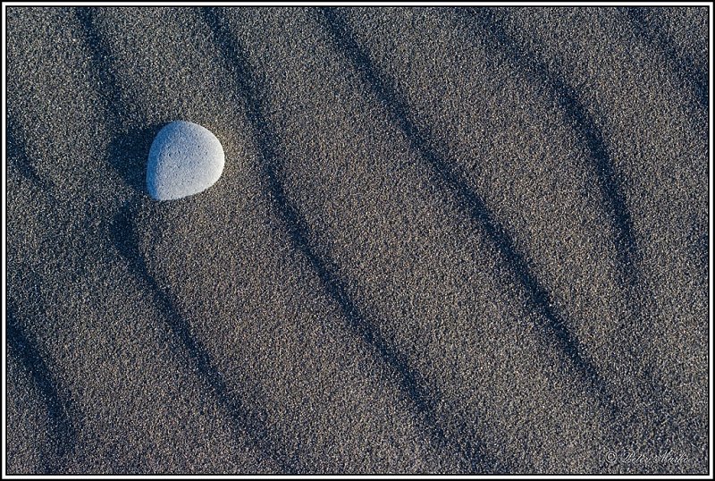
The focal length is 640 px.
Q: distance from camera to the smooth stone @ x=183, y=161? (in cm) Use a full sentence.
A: The smooth stone @ x=183, y=161 lies at roughly 33cm from the camera.
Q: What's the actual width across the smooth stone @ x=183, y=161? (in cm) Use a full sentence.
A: The estimated width of the smooth stone @ x=183, y=161 is 4cm.
